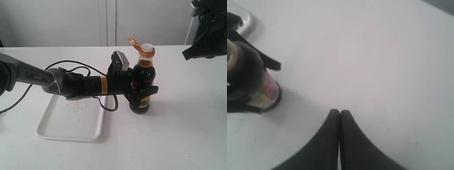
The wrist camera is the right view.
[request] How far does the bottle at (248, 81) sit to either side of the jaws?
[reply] Compared with the fingertips, the bottle at (248, 81) sits off to the side by 3.5 inches left.
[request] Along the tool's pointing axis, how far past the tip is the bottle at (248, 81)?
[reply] Along the gripper's pointing direction, the bottle at (248, 81) lies ahead of the fingertips by 2.4 inches.
